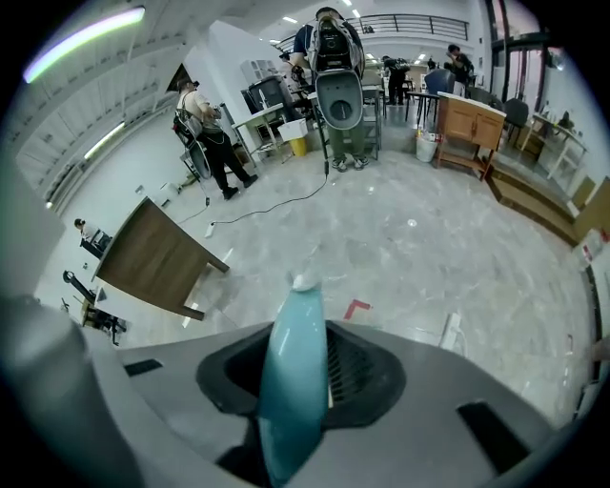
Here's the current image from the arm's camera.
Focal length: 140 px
Question: How far from the camera would you say pixel column 347, row 219 is? Reply in plain English.
Answer: Somewhere near 0.994 metres.

Question: I want to know how far pixel column 196, row 271 is from the camera. Reply in plain English.
Answer: Approximately 0.806 metres.

Question: Is pixel column 255, row 238 less than 2 metres from the camera?
Answer: yes

Question: How far does the camera sit from pixel column 234, row 302? Reply in plain English.
Answer: I'd estimate 0.869 metres.

Question: From the camera, how far is pixel column 251, row 175? Reply in plain English.
Answer: Roughly 2.007 metres from the viewpoint.

Question: which one closer to camera, pixel column 377, row 139 or pixel column 231, row 132? Reply in plain English.
Answer: That's pixel column 377, row 139.

Question: If you measured straight from pixel column 234, row 302 to pixel column 347, row 219 with a ruler, what would you get? Reply in plain English.
Answer: Roughly 0.964 metres.

